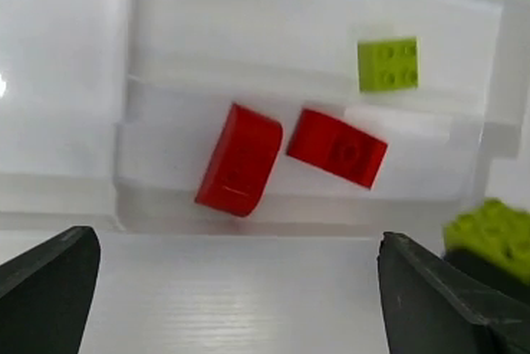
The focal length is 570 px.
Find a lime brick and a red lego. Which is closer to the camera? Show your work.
Lime brick: at (527, 246), depth ≈ 23.9 cm
Red lego: at (249, 144), depth ≈ 32.0 cm
Comparison: 23.9 < 32.0
Answer: lime brick
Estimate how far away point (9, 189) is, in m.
0.298
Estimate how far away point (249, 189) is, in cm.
32.5
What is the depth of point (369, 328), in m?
0.402
